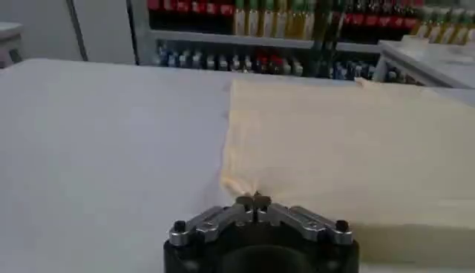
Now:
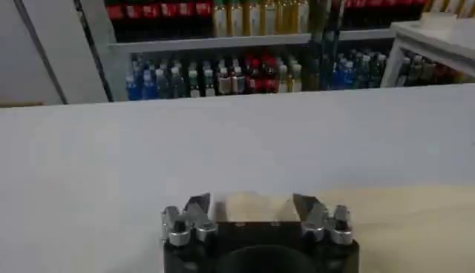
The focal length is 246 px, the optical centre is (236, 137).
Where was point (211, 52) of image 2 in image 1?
[228, 48]
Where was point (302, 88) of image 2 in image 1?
hidden
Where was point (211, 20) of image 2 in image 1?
[232, 20]
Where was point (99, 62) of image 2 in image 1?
[135, 43]
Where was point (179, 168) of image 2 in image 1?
[212, 105]
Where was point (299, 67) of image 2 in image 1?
[301, 68]
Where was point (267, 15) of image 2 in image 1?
[279, 22]
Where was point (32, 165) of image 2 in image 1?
[123, 93]
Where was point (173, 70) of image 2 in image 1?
[194, 58]
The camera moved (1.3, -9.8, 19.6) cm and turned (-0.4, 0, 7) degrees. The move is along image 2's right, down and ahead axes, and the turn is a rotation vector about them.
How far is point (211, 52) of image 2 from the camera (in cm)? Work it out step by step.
Match in image 1: (228, 48)
Lens distortion: small
Without the rotation = (228, 48) rotated by (0.4, 0, -7) degrees = (217, 48)
Parallax in x = 217 - 211 = 6 px, too small to triangulate
Depth by eye: about 127.1 cm
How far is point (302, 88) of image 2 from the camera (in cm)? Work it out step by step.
Match in image 1: hidden, so can't triangulate
Depth by eye: about 125.3 cm
